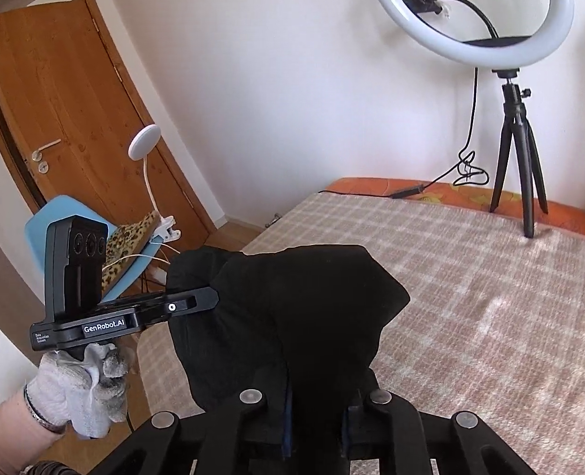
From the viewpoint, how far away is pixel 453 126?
40.8cm

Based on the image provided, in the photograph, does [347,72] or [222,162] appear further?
[222,162]

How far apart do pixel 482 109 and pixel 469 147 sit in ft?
0.26

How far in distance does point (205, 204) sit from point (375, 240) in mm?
1535

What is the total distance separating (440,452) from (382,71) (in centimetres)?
55.1

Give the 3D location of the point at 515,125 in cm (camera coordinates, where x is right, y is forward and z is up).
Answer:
(27.3, 25.8, 15.0)

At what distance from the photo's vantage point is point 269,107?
2.563ft

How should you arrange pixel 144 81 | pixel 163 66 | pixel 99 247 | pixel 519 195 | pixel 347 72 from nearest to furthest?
pixel 99 247, pixel 519 195, pixel 347 72, pixel 163 66, pixel 144 81

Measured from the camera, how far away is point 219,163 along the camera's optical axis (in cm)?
137.1

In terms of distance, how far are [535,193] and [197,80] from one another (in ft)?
3.81

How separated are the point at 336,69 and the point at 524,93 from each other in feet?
1.27

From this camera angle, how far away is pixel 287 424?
2.60 inches

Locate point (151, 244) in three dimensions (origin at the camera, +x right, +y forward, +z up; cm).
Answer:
(-43.3, 80.1, -1.4)

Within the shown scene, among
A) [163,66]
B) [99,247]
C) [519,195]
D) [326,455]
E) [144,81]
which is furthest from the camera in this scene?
[144,81]

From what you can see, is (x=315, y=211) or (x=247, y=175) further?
(x=247, y=175)

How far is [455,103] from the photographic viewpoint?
37.8cm

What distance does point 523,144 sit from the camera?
0.26 meters

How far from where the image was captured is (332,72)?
1.745ft

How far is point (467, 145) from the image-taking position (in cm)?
41.0

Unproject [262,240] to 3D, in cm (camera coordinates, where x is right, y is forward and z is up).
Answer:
(-6.4, 60.3, -0.6)

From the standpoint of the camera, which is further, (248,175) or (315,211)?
(248,175)

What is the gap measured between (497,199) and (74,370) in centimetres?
56.3

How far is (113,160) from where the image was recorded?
122.1 cm
